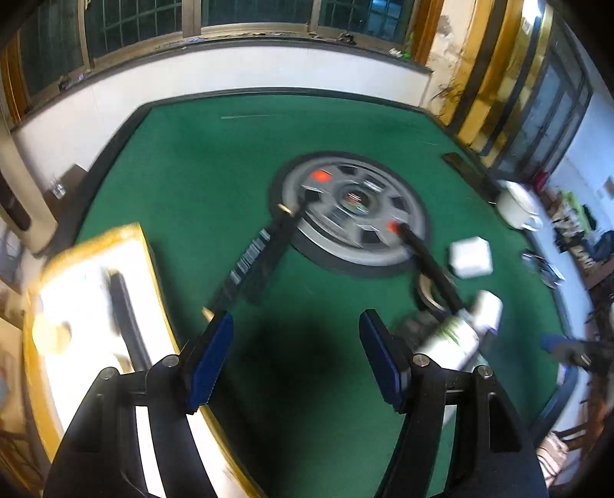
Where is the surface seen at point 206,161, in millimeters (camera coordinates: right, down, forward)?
(-130, -133, 311)

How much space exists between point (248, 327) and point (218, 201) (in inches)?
6.09

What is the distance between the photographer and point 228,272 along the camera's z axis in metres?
0.220

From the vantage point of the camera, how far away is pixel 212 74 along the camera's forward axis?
2.736 ft

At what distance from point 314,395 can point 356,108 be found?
560 mm

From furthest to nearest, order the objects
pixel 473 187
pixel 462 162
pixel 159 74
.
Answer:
pixel 159 74, pixel 462 162, pixel 473 187

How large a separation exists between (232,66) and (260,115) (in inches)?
30.14

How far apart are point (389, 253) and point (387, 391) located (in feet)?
0.652

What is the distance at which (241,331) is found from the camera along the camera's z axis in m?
0.191

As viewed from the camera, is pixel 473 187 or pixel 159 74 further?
pixel 159 74

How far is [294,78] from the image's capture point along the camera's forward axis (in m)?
0.941

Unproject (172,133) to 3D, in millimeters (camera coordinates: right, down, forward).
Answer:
(-228, -220, 355)

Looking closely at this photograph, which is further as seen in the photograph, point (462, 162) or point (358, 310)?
point (462, 162)

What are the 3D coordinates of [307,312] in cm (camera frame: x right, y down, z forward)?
(1.0, 5.4, 20.7)

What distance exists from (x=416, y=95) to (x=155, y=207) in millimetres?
1497

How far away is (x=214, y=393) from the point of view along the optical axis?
158 millimetres

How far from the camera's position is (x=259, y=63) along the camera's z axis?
839mm

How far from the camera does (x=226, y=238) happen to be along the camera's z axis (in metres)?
0.241

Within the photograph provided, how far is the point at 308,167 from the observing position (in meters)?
0.316

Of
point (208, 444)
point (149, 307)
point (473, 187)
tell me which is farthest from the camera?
point (473, 187)

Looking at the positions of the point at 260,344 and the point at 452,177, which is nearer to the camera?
the point at 260,344

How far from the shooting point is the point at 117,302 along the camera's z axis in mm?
168

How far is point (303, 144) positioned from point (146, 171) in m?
0.252
